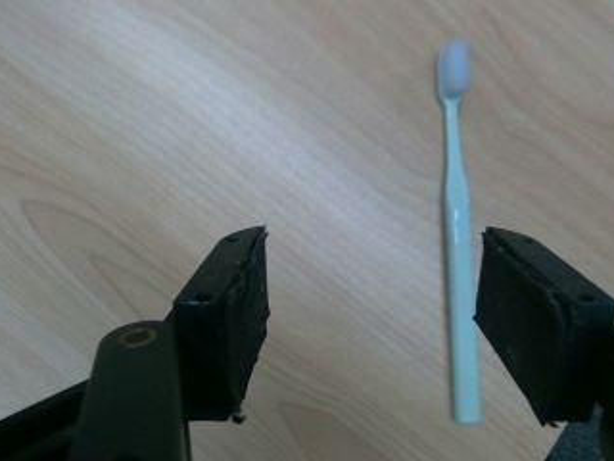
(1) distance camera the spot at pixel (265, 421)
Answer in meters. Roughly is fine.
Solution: 0.19 m
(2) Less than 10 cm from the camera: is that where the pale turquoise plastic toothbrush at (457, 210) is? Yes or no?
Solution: no
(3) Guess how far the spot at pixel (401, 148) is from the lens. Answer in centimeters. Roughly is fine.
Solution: 21 cm
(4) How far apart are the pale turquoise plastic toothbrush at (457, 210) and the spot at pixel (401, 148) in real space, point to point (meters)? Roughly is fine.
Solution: 0.04 m
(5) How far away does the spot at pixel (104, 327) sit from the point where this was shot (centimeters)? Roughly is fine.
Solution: 19 cm
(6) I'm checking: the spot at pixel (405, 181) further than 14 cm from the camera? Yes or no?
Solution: yes
